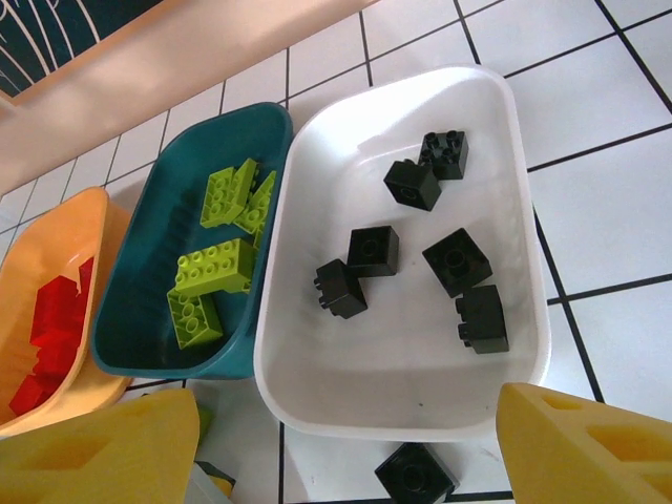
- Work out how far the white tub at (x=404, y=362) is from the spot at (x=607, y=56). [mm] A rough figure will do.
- Just about 275 millimeters.
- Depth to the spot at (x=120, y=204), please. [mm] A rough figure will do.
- Maybe 536 millimeters.
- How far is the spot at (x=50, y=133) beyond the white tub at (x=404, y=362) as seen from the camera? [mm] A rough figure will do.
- 360 millimeters, approximately.
